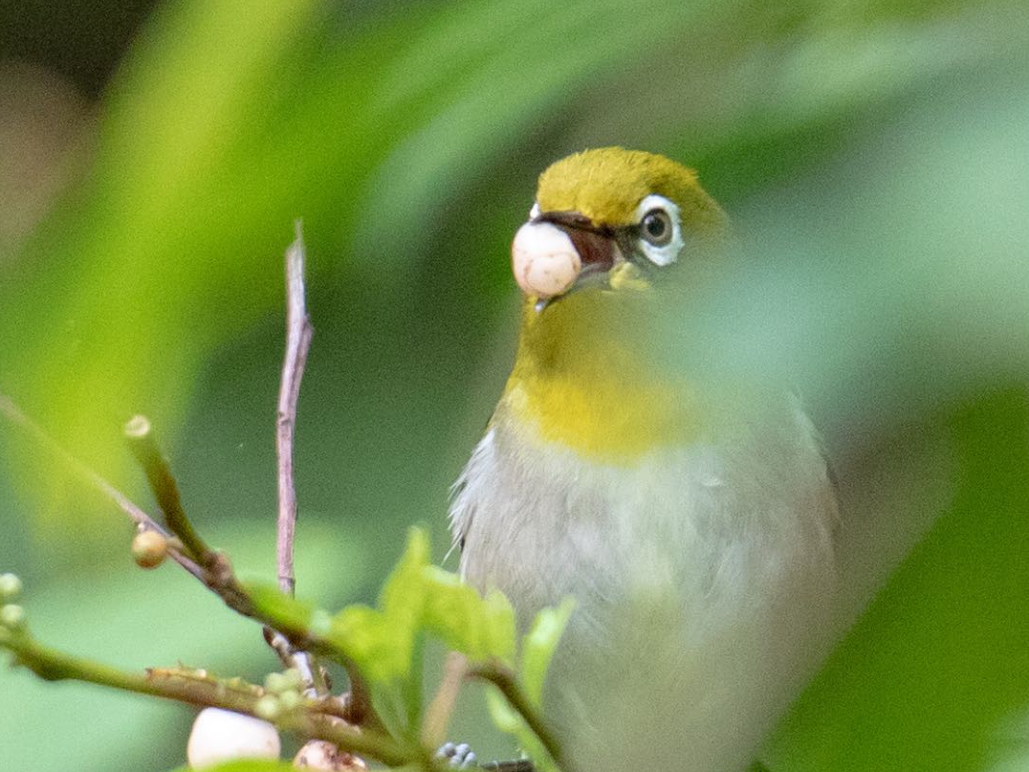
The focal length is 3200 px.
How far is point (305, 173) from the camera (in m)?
0.439
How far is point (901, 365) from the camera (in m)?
0.282
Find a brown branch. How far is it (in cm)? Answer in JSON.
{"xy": [157, 479], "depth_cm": 35.9}
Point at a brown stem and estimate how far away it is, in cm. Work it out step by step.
Position in the image: (287, 444)
Opposite edges: (298, 220), (306, 687)
Size in the image = √((306 − 298)² + (687 − 220)²) = 467 px
Real size ≈ 6.4 cm
Distance = focal length × real size / size in the image = 3200 × 6.4 / 467 = 43.9 cm
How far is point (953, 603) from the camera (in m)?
0.274
